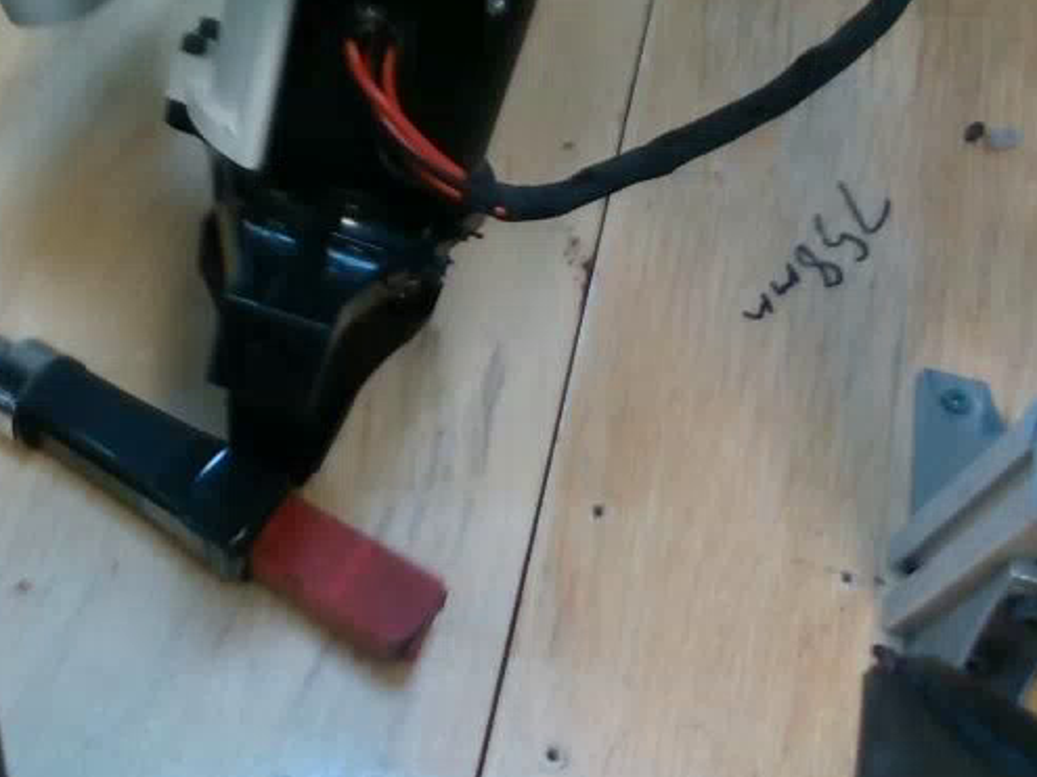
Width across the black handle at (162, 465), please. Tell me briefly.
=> The black handle at (162, 465) is roughly 2.4 centimetres across.
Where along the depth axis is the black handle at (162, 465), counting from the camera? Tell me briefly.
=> In camera coordinates, the black handle at (162, 465) has a depth of 31.2 centimetres.
